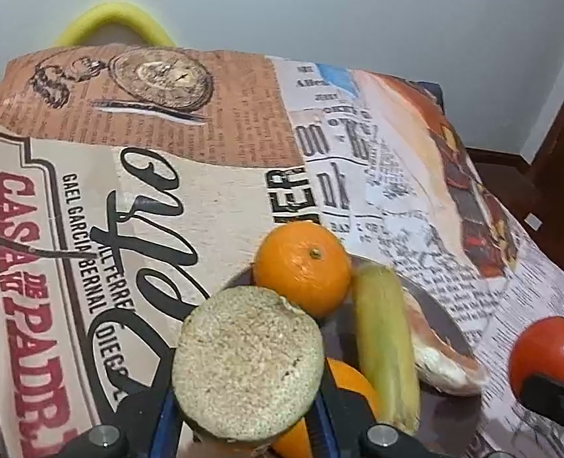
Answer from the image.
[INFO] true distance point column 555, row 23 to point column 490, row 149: 0.8 m
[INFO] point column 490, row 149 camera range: 1.9 m
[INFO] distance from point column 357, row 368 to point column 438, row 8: 1.5 m
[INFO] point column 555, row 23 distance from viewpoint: 1.4 m
